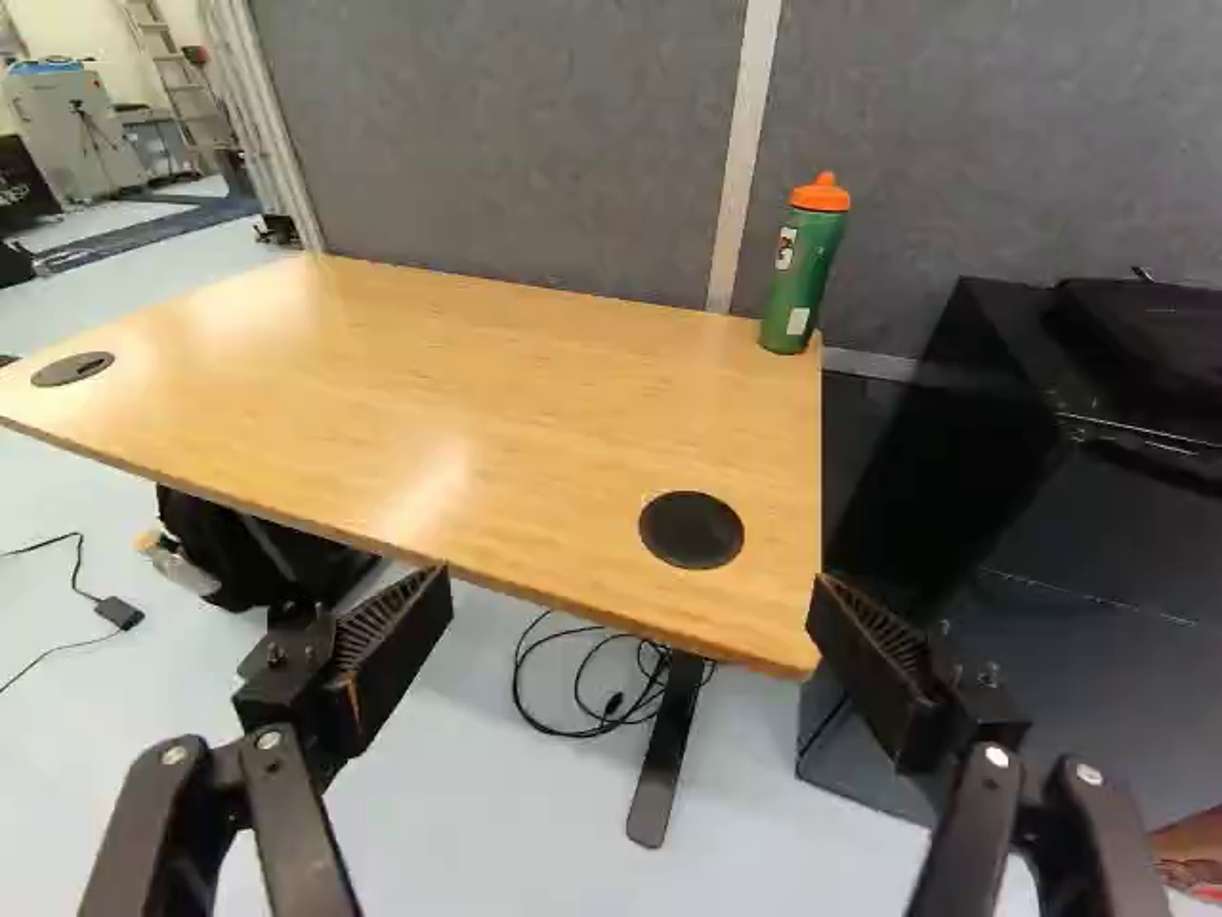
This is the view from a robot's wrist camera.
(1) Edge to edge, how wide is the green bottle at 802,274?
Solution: 7.4 centimeters
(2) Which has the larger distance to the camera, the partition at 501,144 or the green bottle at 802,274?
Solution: the partition
